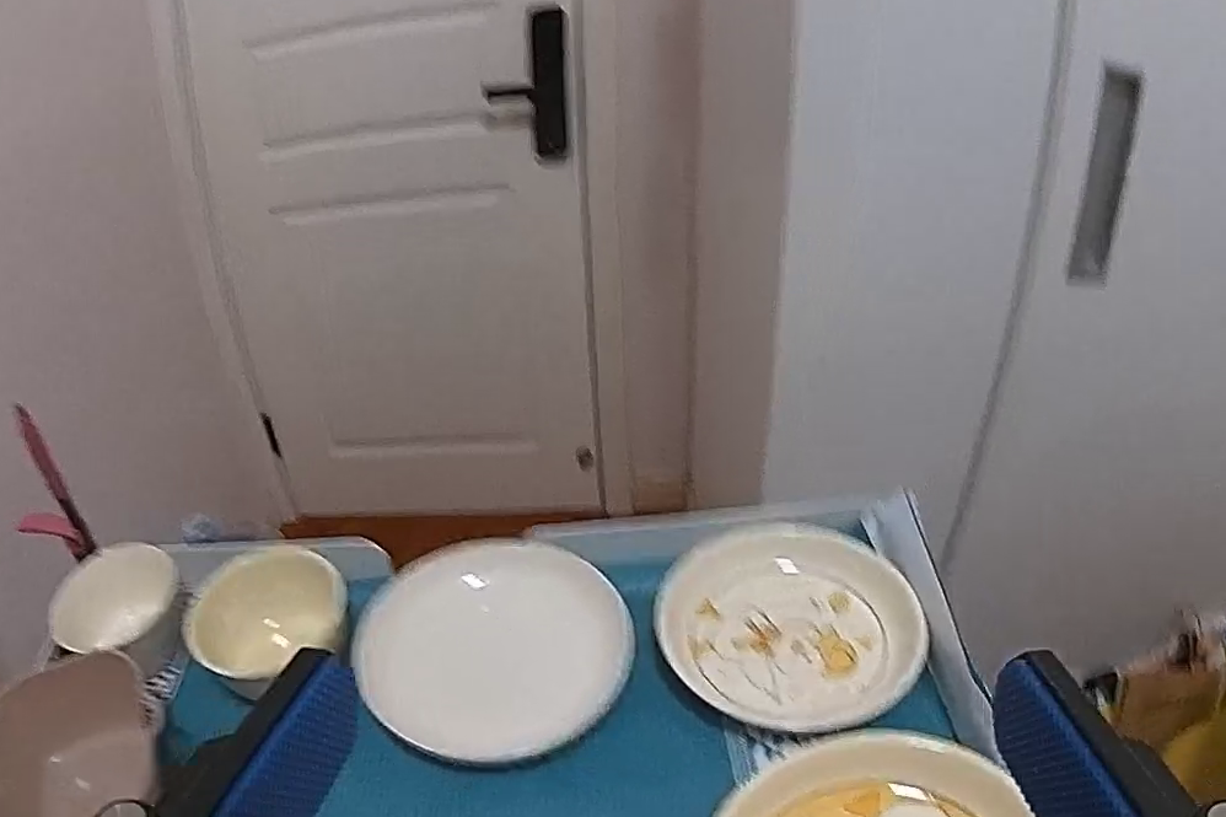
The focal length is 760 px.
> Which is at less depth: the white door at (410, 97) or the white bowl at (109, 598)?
The white bowl.
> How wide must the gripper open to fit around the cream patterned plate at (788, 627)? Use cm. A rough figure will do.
Roughly 19 cm.
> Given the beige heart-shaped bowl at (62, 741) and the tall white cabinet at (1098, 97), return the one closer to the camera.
The beige heart-shaped bowl.
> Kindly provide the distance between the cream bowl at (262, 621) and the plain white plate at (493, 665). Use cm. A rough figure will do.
Roughly 19 cm.
